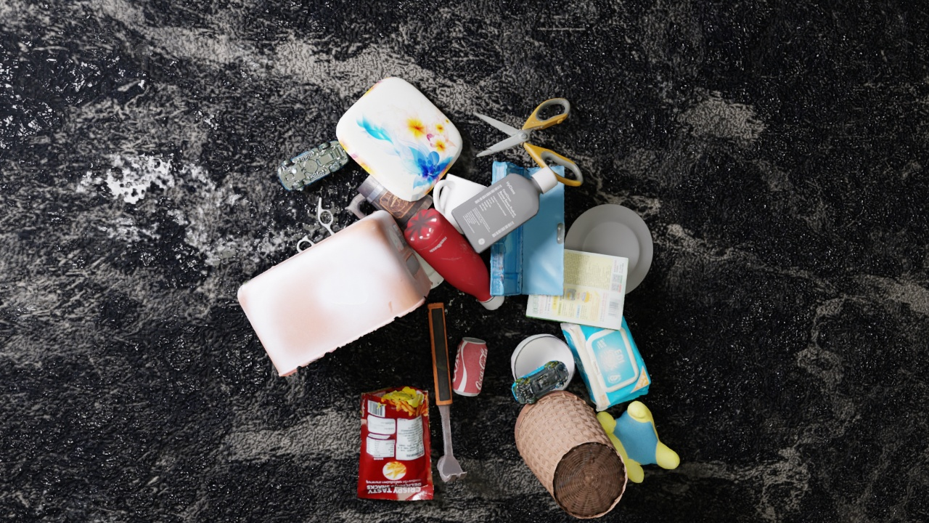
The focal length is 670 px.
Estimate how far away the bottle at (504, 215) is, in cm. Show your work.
Edges: (463, 233), (554, 173)
Real size ≈ 17.9 cm
Size in the image = sqrt((554 - 463)^2 + (233 - 173)^2) = 109 px
Depth = focal length * real size / size in the image = 670 * 17.9 / 109 = 110.0 cm
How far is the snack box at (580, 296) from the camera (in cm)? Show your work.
Edges: (529, 295), (623, 309)
Real size ≈ 17.1 cm
Size in the image = sqrt((623 - 529)^2 + (309 - 295)^2) = 95 px
Depth = focal length * real size / size in the image = 670 * 17.1 / 95 = 120.6 cm
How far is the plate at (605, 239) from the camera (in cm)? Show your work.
Edges: (575, 219), (647, 273)
Real size ≈ 16.8 cm
Size in the image = sqrt((647 - 575)^2 + (273 - 219)^2) = 90 px
Depth = focal length * real size / size in the image = 670 * 16.8 / 90 = 125.1 cm
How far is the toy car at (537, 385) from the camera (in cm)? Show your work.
Edges: (513, 396), (568, 370)
Real size ≈ 10.6 cm
Size in the image = sqrt((568 - 513)^2 + (396 - 370)^2) = 61 px
Depth = focal length * real size / size in the image = 670 * 10.6 / 61 = 116.4 cm
